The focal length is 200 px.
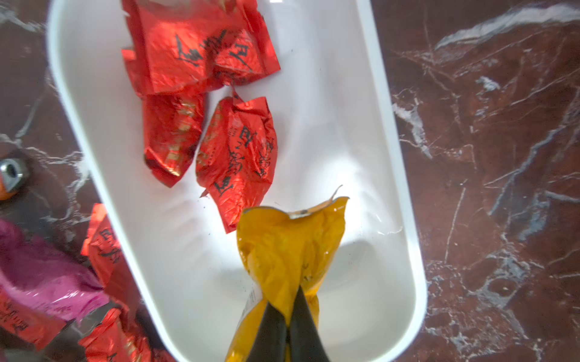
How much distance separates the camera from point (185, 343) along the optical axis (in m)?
0.138

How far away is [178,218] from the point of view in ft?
0.532

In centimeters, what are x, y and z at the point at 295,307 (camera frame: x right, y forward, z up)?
(0.4, 7.5, -4.4)

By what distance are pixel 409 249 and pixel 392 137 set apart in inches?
2.17

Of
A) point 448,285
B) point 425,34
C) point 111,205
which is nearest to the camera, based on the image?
point 111,205

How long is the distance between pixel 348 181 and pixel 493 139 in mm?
108

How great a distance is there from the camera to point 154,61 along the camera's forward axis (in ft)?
0.379

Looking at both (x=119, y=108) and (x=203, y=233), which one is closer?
(x=119, y=108)

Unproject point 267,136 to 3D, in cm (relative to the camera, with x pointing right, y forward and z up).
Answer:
(-1.1, 13.2, 2.6)

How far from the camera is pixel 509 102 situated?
0.146 metres

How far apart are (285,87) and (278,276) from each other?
0.430 ft

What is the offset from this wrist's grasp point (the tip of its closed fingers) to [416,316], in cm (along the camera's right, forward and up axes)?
(7.1, 1.6, -2.0)

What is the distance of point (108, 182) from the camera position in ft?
0.395

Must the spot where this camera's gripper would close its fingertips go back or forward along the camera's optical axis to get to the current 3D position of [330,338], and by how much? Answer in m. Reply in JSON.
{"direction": "forward", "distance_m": 0.047}

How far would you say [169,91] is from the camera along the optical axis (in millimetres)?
124

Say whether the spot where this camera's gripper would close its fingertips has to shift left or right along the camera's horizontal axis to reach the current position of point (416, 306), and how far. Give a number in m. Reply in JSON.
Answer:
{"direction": "right", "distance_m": 0.070}

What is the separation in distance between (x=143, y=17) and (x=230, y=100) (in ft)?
0.192

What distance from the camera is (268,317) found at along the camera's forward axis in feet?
0.236

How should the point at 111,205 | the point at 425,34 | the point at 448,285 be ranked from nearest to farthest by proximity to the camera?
the point at 111,205, the point at 425,34, the point at 448,285

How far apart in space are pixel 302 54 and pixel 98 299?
0.289 meters

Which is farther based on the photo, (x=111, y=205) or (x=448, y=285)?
(x=448, y=285)

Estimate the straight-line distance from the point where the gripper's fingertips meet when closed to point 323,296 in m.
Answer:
0.107

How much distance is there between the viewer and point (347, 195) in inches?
6.62

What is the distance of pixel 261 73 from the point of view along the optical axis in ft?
0.482

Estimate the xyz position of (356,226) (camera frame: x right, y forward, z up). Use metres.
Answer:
(0.060, 0.172, -0.038)

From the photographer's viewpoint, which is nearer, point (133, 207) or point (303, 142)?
point (133, 207)

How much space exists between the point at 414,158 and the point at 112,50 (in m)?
0.222
